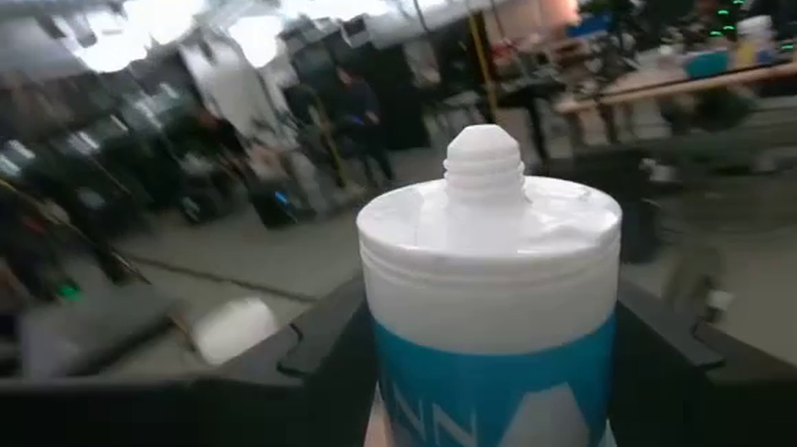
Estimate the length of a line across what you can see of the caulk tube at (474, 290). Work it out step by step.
True size ≈ 4.2 cm
Edge pixels: (368, 290), (615, 290)
Size in the image = 615 - 368 = 247 px
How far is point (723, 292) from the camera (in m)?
1.249
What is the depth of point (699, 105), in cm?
302.8
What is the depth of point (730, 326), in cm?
178.8
